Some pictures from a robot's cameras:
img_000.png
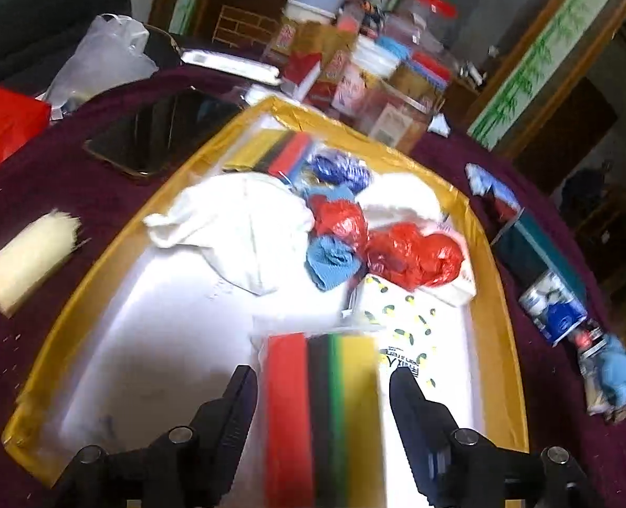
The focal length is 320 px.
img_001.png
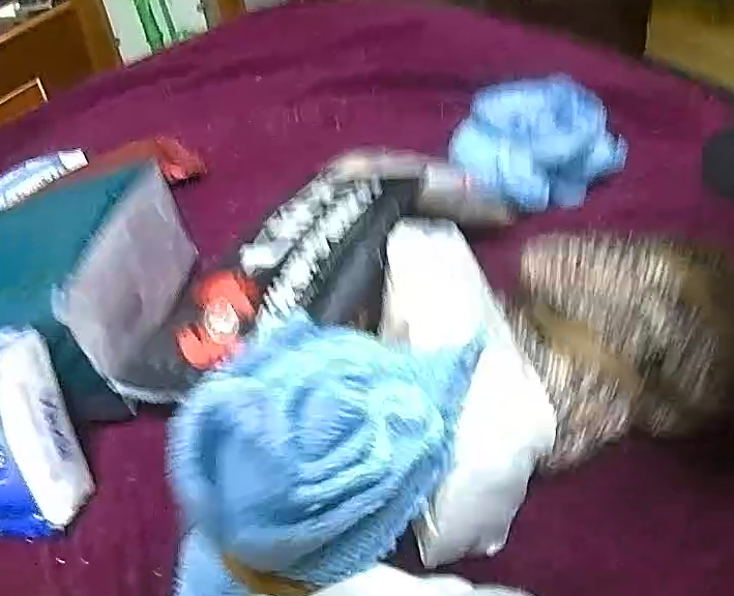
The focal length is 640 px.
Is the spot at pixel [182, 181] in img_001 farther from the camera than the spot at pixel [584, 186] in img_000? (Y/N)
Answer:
N
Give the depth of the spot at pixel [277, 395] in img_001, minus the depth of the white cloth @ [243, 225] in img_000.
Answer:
-64 mm
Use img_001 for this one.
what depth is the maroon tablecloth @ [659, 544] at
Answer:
136 mm
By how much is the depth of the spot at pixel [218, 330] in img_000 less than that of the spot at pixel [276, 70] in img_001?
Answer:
353 mm
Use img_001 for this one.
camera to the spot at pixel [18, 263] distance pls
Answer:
206 mm
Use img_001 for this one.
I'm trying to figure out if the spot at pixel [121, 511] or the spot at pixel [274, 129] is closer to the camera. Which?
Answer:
the spot at pixel [121, 511]
